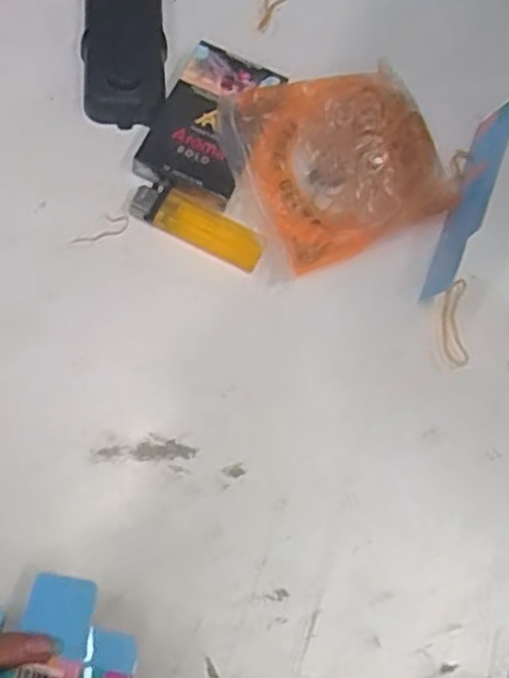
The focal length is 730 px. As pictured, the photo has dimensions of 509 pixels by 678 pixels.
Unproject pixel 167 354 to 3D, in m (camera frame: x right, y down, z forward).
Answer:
(-0.049, 0.008, 0.405)

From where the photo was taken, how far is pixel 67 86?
43.7 centimetres

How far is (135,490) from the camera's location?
0.384 m

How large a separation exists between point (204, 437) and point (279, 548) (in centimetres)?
6.6

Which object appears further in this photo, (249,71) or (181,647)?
(249,71)

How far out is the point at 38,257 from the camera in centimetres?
41.1

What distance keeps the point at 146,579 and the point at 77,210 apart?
0.675 ft

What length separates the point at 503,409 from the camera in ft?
1.418

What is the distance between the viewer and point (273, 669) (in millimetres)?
372

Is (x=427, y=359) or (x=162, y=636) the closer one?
(x=162, y=636)

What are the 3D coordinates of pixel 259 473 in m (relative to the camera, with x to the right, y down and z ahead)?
(0.002, 0.070, 0.397)

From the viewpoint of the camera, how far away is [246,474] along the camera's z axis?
396 millimetres

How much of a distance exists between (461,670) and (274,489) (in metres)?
0.120

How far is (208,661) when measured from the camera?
367 mm

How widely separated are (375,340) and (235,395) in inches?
3.42

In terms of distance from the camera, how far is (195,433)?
396mm

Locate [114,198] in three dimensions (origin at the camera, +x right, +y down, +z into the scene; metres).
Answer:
(-0.083, -0.083, 0.423)

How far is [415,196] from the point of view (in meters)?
0.440

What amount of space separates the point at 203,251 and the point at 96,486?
0.143 m

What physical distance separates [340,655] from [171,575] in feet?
0.294

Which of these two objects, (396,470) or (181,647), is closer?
(181,647)
